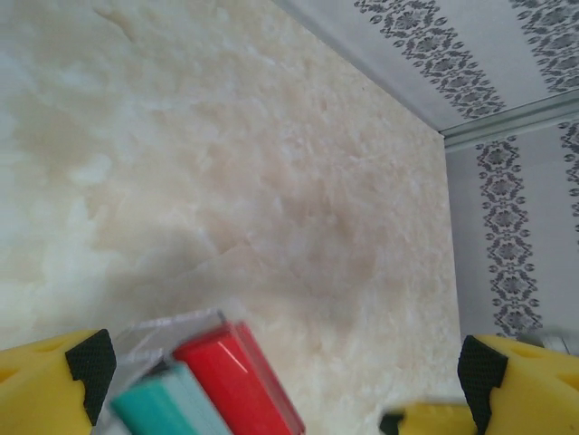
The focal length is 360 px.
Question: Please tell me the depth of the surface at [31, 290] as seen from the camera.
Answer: 18.5 centimetres

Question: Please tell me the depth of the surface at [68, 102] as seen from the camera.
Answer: 21.0 centimetres

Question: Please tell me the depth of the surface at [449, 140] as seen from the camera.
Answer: 72.5 centimetres

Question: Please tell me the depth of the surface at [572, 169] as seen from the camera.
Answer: 59.5 centimetres

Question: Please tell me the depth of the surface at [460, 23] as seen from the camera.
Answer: 44.5 centimetres

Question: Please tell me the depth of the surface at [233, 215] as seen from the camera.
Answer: 28.9 centimetres

